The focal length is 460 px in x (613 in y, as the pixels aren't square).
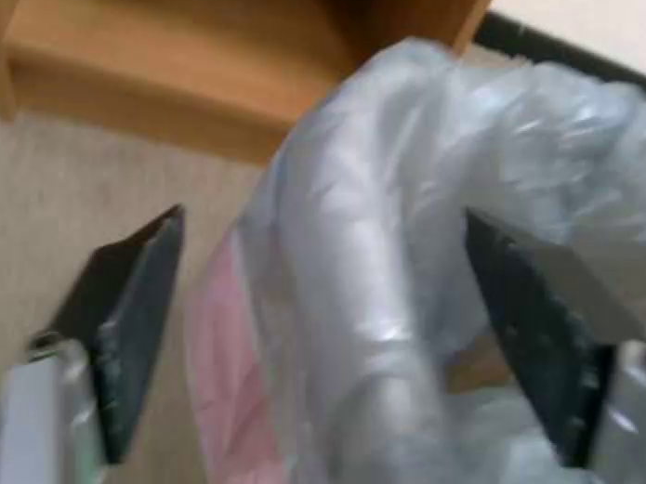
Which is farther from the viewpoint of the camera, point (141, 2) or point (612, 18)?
point (612, 18)

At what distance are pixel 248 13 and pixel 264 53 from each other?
50 mm

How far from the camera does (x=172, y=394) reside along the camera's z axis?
1.151 feet

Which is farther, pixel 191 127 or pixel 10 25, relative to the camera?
pixel 191 127

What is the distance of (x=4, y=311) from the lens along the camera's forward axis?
321 mm

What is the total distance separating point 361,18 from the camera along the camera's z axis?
57.5 centimetres

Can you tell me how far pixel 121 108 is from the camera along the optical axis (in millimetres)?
409

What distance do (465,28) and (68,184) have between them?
1.196 feet

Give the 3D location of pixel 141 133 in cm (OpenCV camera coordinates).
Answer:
(-17.8, -8.0, 43.1)

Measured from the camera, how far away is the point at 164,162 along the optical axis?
43.6cm

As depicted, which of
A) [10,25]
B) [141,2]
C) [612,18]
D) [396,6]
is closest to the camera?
[10,25]

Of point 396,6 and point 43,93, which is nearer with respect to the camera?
point 43,93

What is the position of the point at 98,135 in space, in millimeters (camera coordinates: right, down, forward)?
(-216, -77, 417)

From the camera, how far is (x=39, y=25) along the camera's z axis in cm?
36.1

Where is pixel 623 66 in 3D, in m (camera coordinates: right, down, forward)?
(0.591, -0.261, 0.940)

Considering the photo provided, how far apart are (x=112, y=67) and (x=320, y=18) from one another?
25.6cm

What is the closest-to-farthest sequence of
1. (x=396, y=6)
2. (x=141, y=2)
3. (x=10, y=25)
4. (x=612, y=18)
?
(x=10, y=25) → (x=141, y=2) → (x=396, y=6) → (x=612, y=18)

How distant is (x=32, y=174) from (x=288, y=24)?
28.8 cm

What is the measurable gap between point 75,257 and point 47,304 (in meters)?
0.037

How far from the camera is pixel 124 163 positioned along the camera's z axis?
417mm

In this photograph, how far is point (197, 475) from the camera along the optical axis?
0.333 metres

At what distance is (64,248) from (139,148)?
4.23 inches

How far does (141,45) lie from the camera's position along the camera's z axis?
39.8 cm
